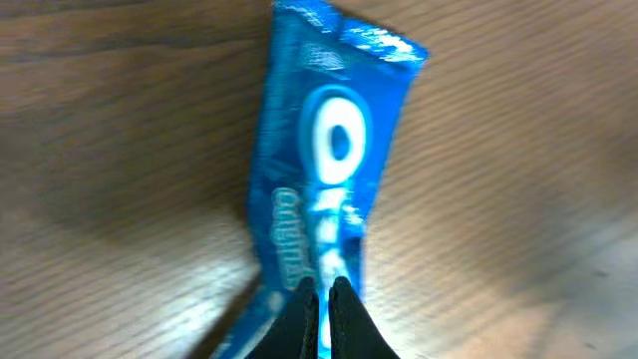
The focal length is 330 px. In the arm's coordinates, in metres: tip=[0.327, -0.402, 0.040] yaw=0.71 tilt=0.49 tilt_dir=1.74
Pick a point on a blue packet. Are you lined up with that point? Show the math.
Blue packet: pixel (344, 66)
Going straight down, the gripper lands at: (307, 279)
Gap right in the picture ≈ 0.012 m
Gap up in the picture ≈ 0.071 m
Picture right, in the arm's axes = (cos(yaw), sin(yaw)) = (cos(0.71), sin(0.71)) = (0.758, 0.652)
Picture up, in the arm's axes = (-sin(yaw), cos(yaw)) = (-0.652, 0.758)
Move = gap right × picture right + gap up × picture up = 0.012 × (0.758, 0.652) + 0.071 × (-0.652, 0.758) = (-0.037, 0.062) m
Goal = tip + move = (0.327, -0.402) + (-0.037, 0.062) = (0.290, -0.340) m
Distance to move = √((-0.037)² + 0.062²) = 0.072 m
Lined up (within 0.02 m)? 0.072 ≥ 0.02, so no
